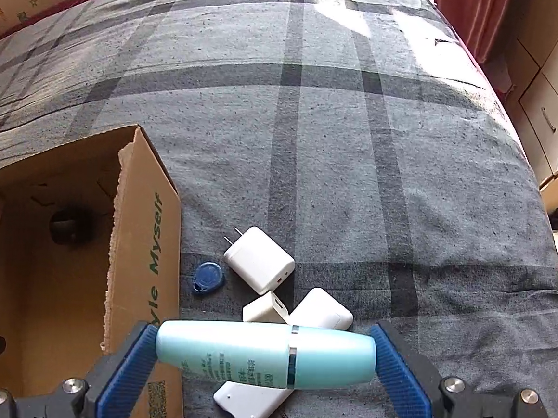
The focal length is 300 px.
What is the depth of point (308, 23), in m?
0.426
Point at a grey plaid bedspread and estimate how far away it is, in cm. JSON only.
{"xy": [366, 150], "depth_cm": 31.2}
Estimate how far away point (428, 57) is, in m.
0.381
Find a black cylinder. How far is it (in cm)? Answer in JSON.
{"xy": [70, 227], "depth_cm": 26.1}
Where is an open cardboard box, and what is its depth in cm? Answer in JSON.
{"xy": [145, 246], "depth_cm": 19.6}
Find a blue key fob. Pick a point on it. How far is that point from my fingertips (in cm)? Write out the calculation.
Where the fingertips would meet: pixel (267, 324), depth ~ 12.9 cm
Blue key fob: pixel (207, 276), depth ~ 26.3 cm
Forward = object depth - fingertip depth = 26.3 - 12.9 = 13.4 cm
Right of the fingertips ~ -5.3 cm
Down from the fingertips ~ -0.6 cm
Distance = sqrt(forward**2 + right**2 + down**2) = sqrt(13.4**2 + (-5.3)**2 + (-0.6)**2) = 14.4 cm
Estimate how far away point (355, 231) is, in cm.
27.4
